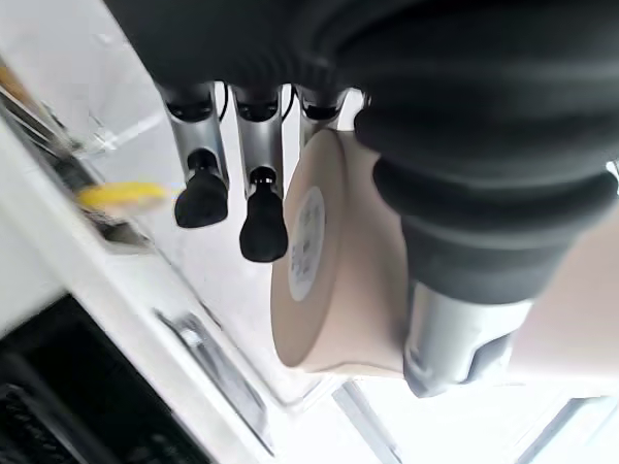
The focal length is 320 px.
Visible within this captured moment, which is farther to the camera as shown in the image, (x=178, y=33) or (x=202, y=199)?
(x=202, y=199)

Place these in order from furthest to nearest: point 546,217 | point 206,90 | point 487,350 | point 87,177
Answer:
point 87,177 > point 206,90 > point 487,350 > point 546,217

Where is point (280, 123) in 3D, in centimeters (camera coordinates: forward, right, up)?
(12.1, -1.1, 4.0)

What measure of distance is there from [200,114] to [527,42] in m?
0.095

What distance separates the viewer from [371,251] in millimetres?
95

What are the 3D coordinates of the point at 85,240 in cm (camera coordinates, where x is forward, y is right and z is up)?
(39.0, -27.1, -1.1)

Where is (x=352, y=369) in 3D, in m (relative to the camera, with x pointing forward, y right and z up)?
(0.110, 0.015, -0.049)

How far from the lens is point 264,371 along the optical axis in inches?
38.46

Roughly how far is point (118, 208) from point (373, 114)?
0.680 m

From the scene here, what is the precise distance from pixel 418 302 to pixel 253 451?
459mm

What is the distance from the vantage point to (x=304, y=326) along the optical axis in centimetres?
11.5

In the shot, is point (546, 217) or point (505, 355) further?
point (505, 355)

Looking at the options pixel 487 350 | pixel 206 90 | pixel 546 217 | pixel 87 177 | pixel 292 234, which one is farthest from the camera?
pixel 87 177

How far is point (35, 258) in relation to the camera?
39.9 cm

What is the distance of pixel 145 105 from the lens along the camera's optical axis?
3.093 ft

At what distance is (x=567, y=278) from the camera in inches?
4.06

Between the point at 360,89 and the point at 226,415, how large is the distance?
469mm

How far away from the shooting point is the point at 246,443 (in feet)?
1.398

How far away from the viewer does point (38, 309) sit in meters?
0.400

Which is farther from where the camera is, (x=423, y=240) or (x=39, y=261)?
(x=39, y=261)

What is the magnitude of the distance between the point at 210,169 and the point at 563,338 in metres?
0.134

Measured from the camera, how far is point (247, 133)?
0.119m

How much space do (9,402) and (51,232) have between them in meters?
0.220
